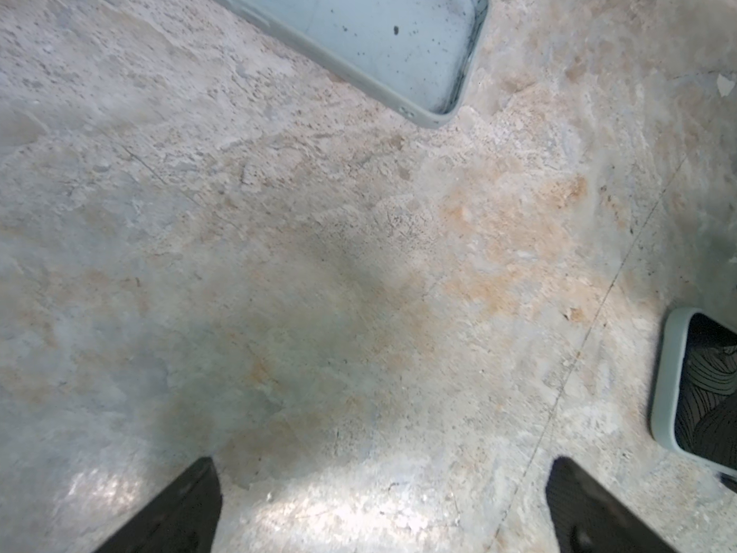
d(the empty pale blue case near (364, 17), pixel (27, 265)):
149 millimeters.
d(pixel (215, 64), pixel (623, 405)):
241 millimeters.
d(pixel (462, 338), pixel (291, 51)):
133 millimeters.
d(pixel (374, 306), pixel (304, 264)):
32 millimeters.
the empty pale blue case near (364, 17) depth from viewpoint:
152 millimeters.
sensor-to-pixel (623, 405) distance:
184 millimeters.
